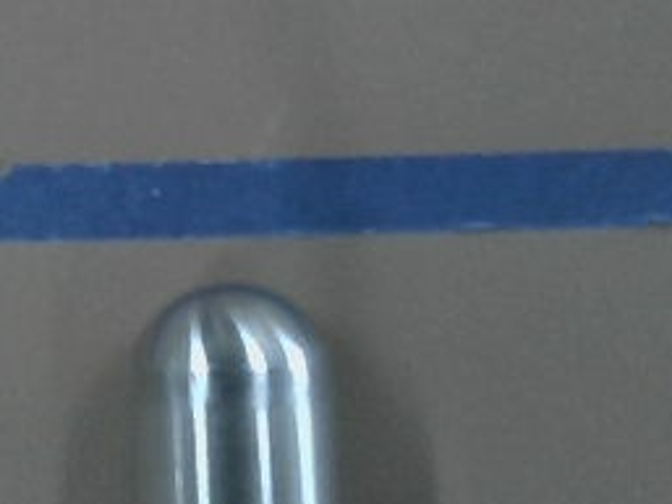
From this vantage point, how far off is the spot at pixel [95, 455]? 0.156 m
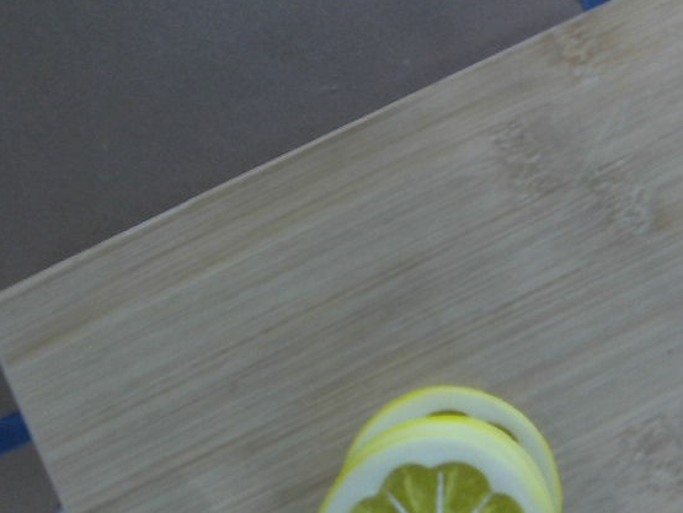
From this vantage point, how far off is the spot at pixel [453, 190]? 0.169 m
